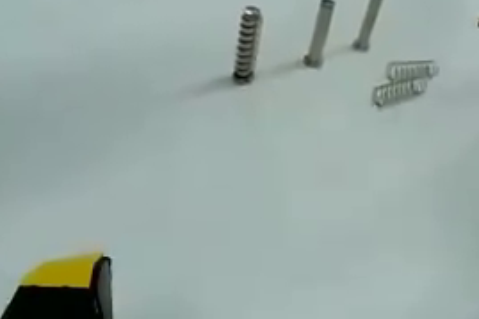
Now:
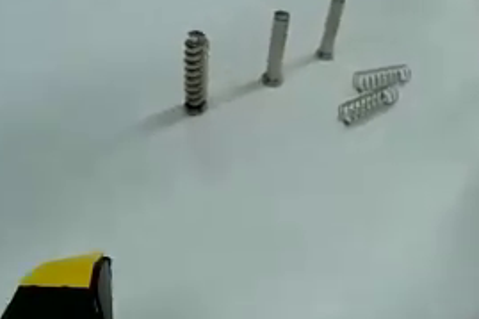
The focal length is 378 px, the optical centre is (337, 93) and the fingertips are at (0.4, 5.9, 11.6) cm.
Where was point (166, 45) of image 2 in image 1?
[213, 25]
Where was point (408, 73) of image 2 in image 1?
[436, 69]
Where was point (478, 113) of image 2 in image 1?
out of view
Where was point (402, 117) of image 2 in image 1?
[429, 107]
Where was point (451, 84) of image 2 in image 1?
[475, 82]
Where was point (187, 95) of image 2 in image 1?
[237, 65]
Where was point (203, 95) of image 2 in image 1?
[252, 66]
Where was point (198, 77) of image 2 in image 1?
[250, 49]
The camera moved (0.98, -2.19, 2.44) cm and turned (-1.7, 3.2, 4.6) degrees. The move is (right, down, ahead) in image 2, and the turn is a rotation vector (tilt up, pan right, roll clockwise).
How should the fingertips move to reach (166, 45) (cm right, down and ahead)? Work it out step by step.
Same point in image 1: (213, 25)
Lens distortion: large, but it mostly cancels out here
Without the rotation = (213, 25) rotated by (1.7, -3.2, -4.6) degrees = (183, 23)
Parallax in y = 23 - 45 = -22 px
Pixels from centre = 23 - 93 = -70 px
Depth = (focal length · move down - pixels from centre · move ahead) / parallax = (378 · (-2.19) - (-70) · 2.44) / (-22) = (-827.82 - (-170.8)) / (-22) = -657.02 / (-22) = 29.9 cm
Right of the camera ≈ -14.7 cm
Down from the camera ≈ -4.1 cm
From the fingertips = (right, down, depth) - fingertips = (-14.7, -4.1, 29.9) - (0.4, 5.9, 11.6) = (-15.1, -10.0, 18.3) cm
Between the fingers? no
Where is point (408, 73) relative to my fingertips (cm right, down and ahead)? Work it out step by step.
Same point in image 1: (436, 69)
Lens distortion: small
Without the rotation = (436, 69) rotated by (1.7, -3.2, -4.6) degrees = (411, 51)
Parallax in y = 51 - 73 = -22 px
Pixels from centre = 51 - 93 = -42 px
Depth = (focal length · move down - pixels from centre · move ahead) / parallax = (378 · (-2.19) - (-42) · 2.44) / (-22) = (-827.82 - (-102.48)) / (-22) = -725.34 / (-22) = 33.0 cm
Right of the camera = (x - centre x) · depth / focal length = (408 - 337) · 33.0 / 378 = 6.2 cm
Down from the camera = (y - centre y) · depth / focal length = (73 - 93) · 33.0 / 378 = -1.7 cm
From the fingertips = (right, down, depth) - fingertips = (6.2, -1.7, 33.0) - (0.4, 5.9, 11.6) = (5.8, -7.6, 21.4) cm
Between the fingers? no
